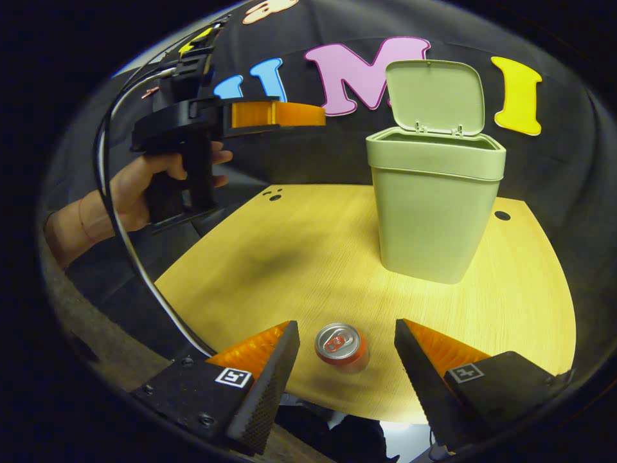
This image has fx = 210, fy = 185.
Query: For this image, determine the depth of the bin at (435, 193). I need it in cm.
Result: Estimated at 22.9 centimeters.
Query: For this image, determine the depth of pixel (494, 228). I need it in cm.
Result: Estimated at 37.9 centimeters.
Query: For this image, determine the depth of pixel (299, 326). I need it in cm.
Result: Estimated at 31.5 centimeters.
Query: For this image, determine the depth of pixel (258, 364). I need it in cm.
Result: Estimated at 8.5 centimeters.
Query: For this image, determine the depth of pixel (326, 273). I need it in cm.
Result: Estimated at 41.2 centimeters.
